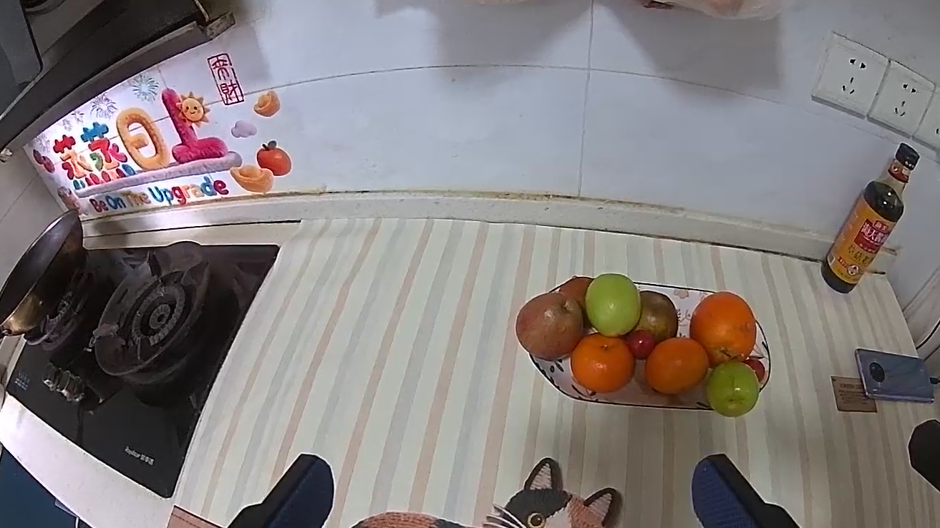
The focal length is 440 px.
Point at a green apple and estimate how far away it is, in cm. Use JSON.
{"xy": [613, 305], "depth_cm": 40.8}
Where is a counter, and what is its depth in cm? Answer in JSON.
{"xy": [393, 358], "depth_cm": 48.7}
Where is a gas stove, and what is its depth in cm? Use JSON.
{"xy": [149, 330], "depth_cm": 49.8}
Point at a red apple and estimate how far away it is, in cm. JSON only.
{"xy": [548, 326], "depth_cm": 41.2}
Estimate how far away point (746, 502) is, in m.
0.084
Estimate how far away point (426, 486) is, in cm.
40.4
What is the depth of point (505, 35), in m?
0.389
